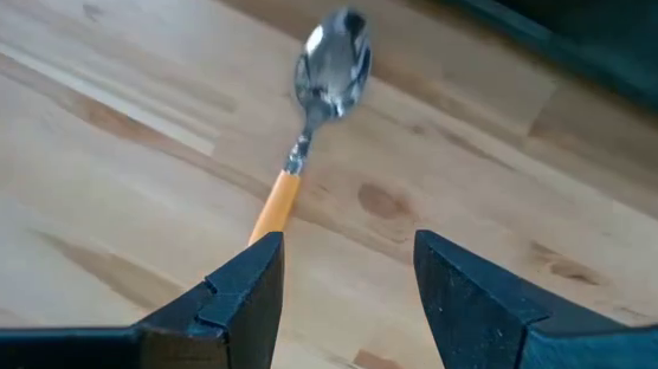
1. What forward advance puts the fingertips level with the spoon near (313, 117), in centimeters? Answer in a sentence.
To be level with the spoon near (313, 117), the gripper must still advance 13.7 cm.
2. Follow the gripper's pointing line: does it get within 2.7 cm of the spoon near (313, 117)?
Yes
